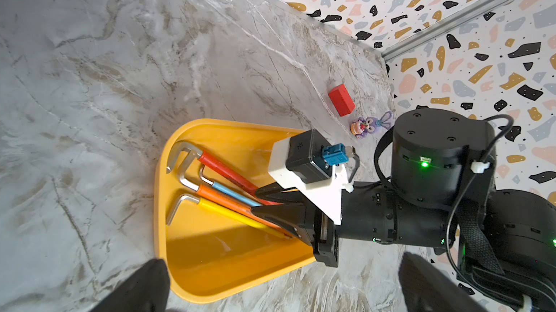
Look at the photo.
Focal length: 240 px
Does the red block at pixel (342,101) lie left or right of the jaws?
right
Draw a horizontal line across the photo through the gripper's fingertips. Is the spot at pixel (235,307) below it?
yes
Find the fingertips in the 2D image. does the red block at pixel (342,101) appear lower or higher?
higher
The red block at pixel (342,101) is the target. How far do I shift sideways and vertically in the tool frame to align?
right 4.8 inches; down 3.5 inches
